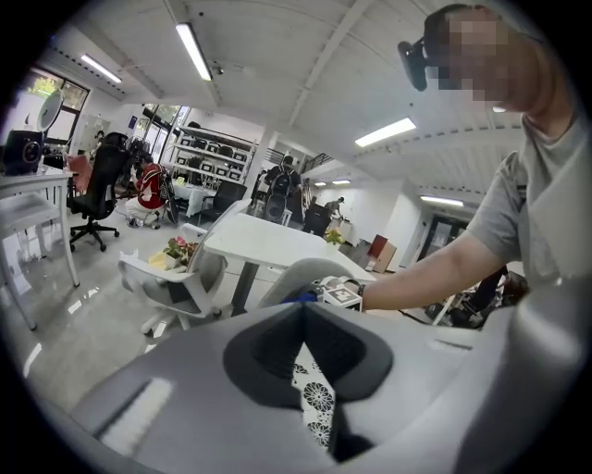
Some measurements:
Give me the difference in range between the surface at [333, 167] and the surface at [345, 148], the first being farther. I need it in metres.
0.98
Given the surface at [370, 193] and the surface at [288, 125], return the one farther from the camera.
surface at [370, 193]
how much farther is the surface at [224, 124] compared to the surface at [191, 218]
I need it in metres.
0.55
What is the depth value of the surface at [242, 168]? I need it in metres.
2.65
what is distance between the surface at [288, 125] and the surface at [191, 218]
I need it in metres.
2.98
